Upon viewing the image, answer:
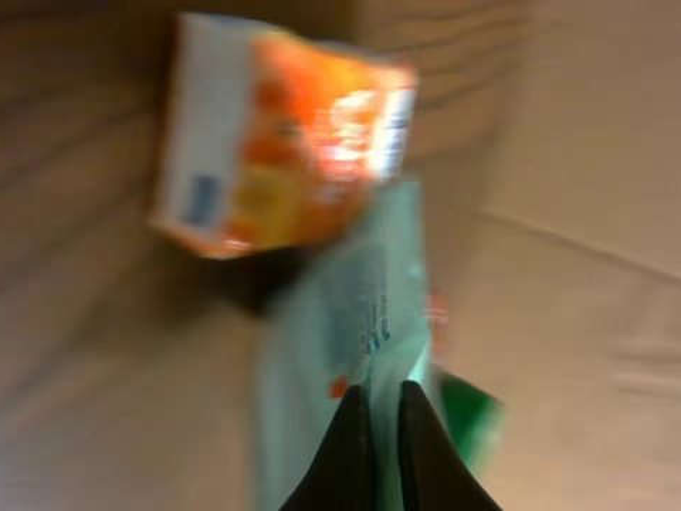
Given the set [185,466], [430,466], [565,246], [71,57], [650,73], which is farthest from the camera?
[565,246]

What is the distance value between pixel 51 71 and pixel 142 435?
113 millimetres

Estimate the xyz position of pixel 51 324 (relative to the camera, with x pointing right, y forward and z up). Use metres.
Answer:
(-0.070, 0.117, -0.017)

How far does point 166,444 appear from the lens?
167mm

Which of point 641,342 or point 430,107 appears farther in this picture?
point 641,342

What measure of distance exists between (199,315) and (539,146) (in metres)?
0.333

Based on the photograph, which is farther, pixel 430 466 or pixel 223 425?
pixel 223 425

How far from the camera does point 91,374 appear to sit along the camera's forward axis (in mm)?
131

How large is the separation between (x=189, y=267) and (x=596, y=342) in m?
0.406

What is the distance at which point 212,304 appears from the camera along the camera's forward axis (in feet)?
0.521

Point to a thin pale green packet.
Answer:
(345,311)

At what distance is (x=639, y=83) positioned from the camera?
342 mm

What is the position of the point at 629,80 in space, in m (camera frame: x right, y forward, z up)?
(0.229, 0.344, 0.139)

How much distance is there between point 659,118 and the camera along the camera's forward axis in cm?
34.5

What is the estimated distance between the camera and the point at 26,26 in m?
0.090

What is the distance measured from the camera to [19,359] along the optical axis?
11.3 cm

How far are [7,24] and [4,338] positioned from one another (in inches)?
2.60

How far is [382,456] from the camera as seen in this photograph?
6.6 cm
